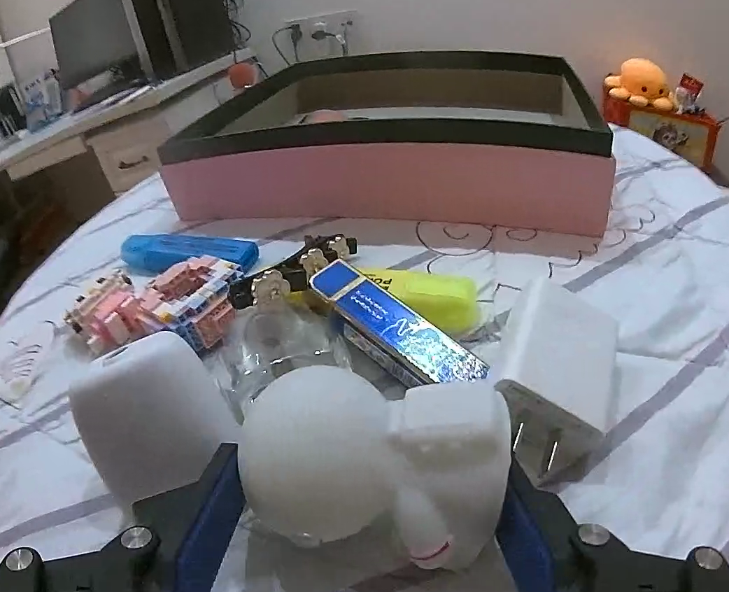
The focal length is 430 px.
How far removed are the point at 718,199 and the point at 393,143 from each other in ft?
0.772

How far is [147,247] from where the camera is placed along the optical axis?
0.242m

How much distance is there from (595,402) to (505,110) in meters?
0.340

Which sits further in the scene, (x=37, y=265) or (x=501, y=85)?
(x=37, y=265)

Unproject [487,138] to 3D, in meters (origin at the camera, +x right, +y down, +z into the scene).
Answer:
(0.060, -0.078, 0.197)

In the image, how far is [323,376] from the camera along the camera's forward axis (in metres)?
0.104

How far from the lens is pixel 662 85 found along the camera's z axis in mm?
825

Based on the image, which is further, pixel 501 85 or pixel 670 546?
pixel 501 85

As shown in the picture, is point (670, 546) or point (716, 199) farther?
point (716, 199)

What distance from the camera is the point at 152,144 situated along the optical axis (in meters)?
0.982

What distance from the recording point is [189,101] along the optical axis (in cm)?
101.8

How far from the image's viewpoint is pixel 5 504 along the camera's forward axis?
0.124 metres

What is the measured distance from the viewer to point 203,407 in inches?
4.69

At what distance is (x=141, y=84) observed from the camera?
110.4 cm

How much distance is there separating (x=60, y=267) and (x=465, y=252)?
0.295m

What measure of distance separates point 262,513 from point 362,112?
397 millimetres

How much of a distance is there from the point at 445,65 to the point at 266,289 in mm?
342

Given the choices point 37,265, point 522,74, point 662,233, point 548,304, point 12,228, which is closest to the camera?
point 548,304

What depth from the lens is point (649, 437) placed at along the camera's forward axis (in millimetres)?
116

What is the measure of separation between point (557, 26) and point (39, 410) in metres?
1.384

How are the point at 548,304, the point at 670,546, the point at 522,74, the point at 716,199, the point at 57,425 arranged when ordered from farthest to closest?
the point at 522,74 → the point at 716,199 → the point at 57,425 → the point at 548,304 → the point at 670,546

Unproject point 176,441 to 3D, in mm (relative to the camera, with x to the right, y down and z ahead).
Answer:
(-55, 41, 111)

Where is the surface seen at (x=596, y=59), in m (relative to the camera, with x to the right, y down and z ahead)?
(0.679, -0.724, 1.008)
